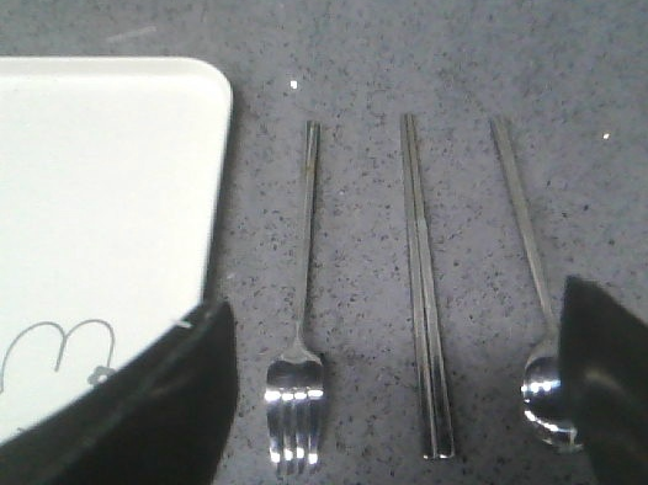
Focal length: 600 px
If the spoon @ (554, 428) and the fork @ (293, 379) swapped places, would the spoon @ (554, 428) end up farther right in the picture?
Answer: no
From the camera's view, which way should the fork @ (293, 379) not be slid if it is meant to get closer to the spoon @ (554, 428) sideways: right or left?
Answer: left
